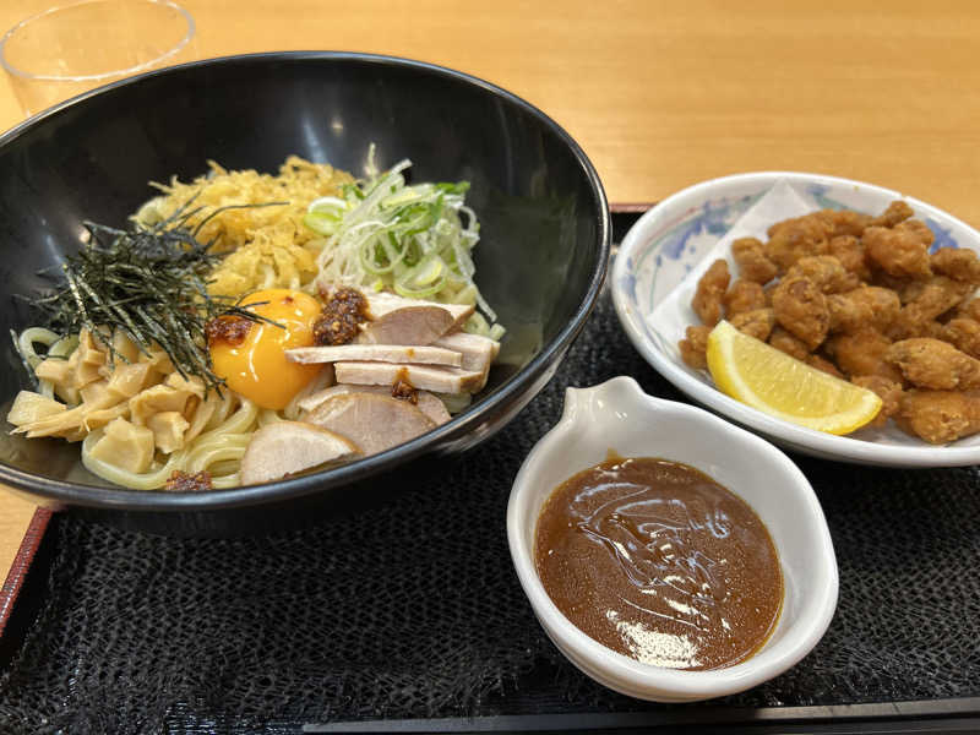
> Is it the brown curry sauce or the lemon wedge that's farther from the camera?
the lemon wedge
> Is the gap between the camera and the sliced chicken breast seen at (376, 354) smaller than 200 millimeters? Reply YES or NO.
NO
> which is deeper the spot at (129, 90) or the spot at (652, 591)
the spot at (129, 90)
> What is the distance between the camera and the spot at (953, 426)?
approximately 311 millimeters
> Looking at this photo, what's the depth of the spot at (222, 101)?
approximately 376 millimeters
